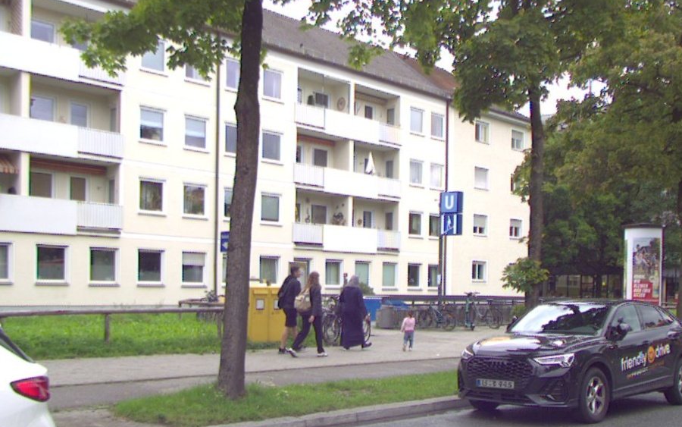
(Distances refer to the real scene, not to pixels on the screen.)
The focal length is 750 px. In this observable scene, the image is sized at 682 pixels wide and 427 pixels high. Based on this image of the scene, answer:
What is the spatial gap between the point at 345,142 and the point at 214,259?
35.5 feet

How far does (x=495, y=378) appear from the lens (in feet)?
31.3

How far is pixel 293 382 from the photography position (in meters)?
11.2

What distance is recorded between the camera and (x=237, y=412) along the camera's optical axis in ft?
28.0

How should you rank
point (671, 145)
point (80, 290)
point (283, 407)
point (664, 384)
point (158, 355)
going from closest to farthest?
point (283, 407), point (664, 384), point (158, 355), point (671, 145), point (80, 290)

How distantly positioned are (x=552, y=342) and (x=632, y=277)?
888 inches

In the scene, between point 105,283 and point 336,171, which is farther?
point 336,171

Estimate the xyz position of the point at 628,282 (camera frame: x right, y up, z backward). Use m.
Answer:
(11.43, -2.68, -30.43)

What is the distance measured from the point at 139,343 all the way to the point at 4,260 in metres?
15.9

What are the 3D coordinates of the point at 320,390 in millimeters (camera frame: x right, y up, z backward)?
(-301, -2401, -10459)

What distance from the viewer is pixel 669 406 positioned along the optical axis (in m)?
10.9

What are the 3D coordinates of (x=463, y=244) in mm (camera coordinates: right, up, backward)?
(7614, -1919, -47429)

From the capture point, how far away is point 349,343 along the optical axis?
16635 millimetres

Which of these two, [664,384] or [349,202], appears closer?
[664,384]

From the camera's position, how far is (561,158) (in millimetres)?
20582

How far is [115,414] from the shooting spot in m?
8.37

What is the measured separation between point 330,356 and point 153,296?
18.5m

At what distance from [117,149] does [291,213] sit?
32.0ft

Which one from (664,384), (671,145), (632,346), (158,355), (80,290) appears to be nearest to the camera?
(632,346)

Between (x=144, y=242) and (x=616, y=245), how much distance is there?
1674 inches

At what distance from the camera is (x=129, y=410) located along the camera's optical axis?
856cm

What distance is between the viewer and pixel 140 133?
31947 mm

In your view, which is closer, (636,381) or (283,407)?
(283,407)
